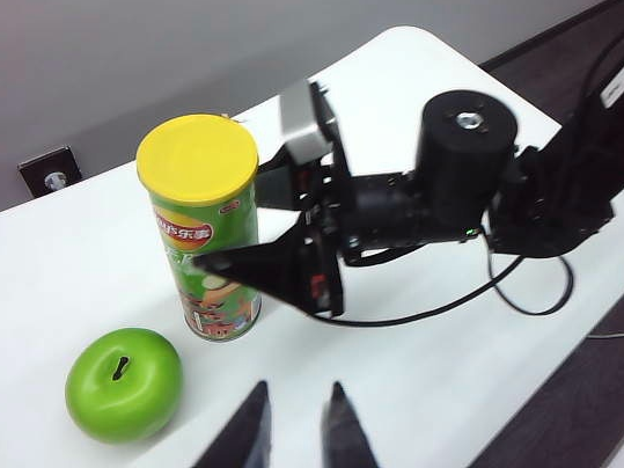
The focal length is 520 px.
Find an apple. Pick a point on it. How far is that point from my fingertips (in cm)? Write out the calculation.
Where the fingertips would meet: at (298, 402), depth ≈ 9.5 cm
Apple: at (125, 381), depth ≈ 37.6 cm
Ahead = object depth − fingertip depth = 37.6 − 9.5 = 28.1 cm
Right of the fingertips ≈ -15.0 cm
Down from the fingertips ≈ 9.7 cm
Distance = √(ahead² + right² + down²) = √(28.1² + (-15.0)² + 9.7²) = 33.3 cm
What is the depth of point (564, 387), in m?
1.155
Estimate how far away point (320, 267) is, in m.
0.334
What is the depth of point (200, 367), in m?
0.446
